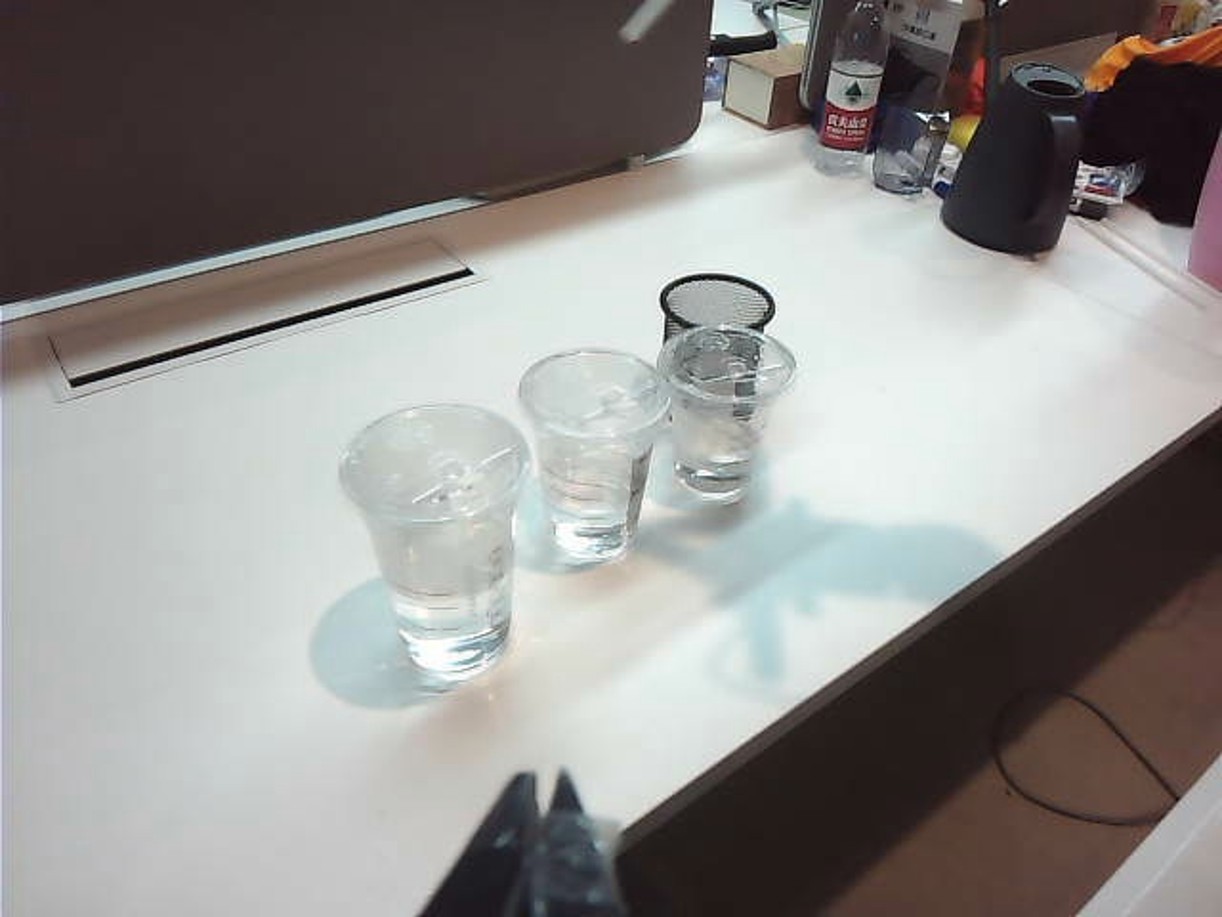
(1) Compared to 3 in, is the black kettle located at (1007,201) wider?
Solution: Yes
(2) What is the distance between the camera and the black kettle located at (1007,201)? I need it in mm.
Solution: Around 966 mm
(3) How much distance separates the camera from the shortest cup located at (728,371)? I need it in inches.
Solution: Around 23.7 in
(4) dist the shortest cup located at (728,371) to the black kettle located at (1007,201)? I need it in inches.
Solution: Around 21.8 in
